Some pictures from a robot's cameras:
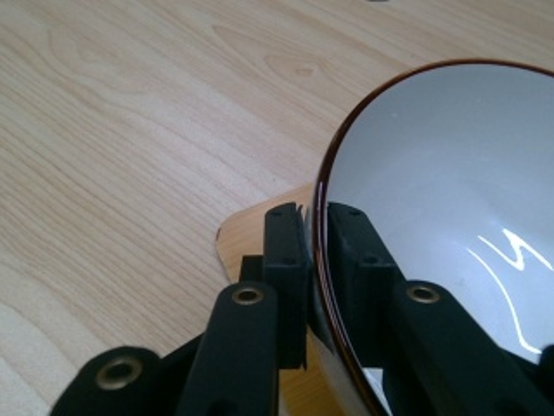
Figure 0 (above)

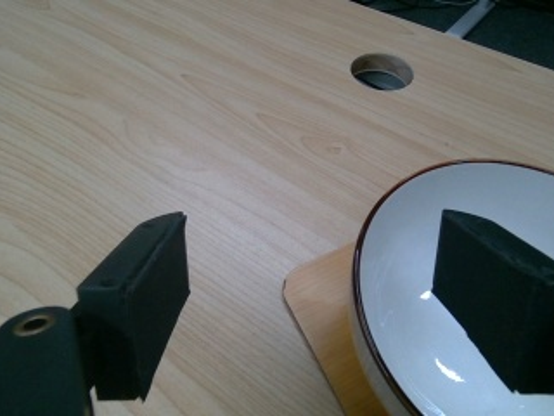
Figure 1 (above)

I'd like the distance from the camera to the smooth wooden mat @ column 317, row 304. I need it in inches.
7.2 inches.
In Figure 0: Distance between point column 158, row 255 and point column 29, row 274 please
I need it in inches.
About 2.0 inches.
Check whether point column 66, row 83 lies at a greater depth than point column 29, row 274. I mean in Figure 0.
Yes.
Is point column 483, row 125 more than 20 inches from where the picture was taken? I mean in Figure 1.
No.
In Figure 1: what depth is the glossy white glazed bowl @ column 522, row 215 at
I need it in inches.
I'd estimate 6.0 inches.
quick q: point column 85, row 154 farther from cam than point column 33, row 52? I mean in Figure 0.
No.
